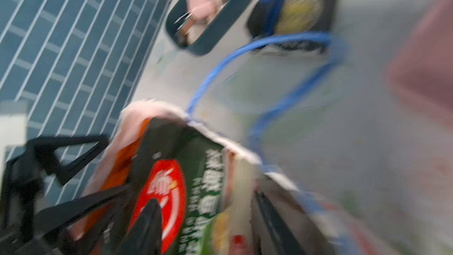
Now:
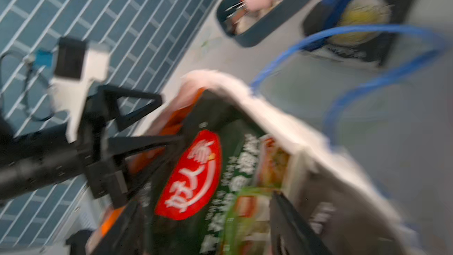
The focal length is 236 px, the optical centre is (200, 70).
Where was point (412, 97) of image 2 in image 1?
[354, 77]
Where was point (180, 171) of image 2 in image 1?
[142, 209]
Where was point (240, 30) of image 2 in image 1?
[191, 40]
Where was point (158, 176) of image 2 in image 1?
[117, 225]
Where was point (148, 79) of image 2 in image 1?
[109, 107]
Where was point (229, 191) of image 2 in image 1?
[198, 215]
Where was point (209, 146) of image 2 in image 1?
[168, 174]
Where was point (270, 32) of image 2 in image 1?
[220, 36]
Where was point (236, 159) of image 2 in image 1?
[200, 180]
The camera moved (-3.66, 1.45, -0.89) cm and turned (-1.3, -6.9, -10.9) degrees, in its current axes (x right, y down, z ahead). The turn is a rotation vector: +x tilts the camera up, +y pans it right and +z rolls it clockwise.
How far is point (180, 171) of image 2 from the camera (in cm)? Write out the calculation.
In image 1: (142, 209)
Lens distortion: small, but non-square pixels can throw off triangulation
Estimated depth ≈ 27.7 cm
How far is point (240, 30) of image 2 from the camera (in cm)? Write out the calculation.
In image 1: (191, 40)
Lens distortion: small
Corrected for the turn = (191, 40) rotated by (1.3, 6.9, 10.9) degrees = (226, 36)
Disparity in x = 226 − 240 = -14 px
Pixels from centre = 226 − 200 = 26 px
Depth = (focal length × move right − pixels from centre × move ahead) / disparity = (236 × (-3.66) − 26 × (-0.89)) / (-14) = (-863.76 − (-23.14)) / (-14) = -840.62 / (-14) = 60.0 cm
